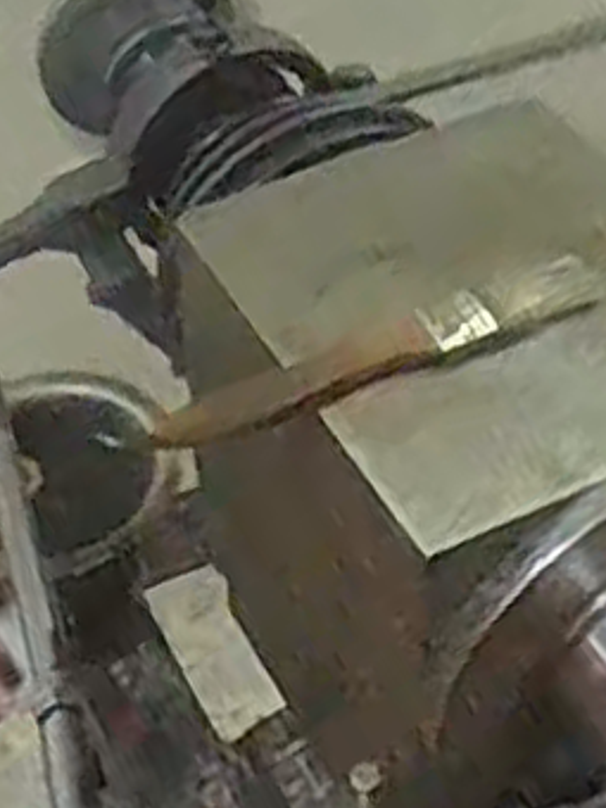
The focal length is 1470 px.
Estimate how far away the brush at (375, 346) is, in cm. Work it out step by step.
Edge pixels: (152, 442), (593, 278)
Real size across the view ≈ 14.7 cm
Size in pixels = sqrt((593 - 152)^2 + (442 - 278)^2) = 471 px
Depth = focal length * real size / size in pixels = 1470 * 14.7 / 471 = 45.9 cm
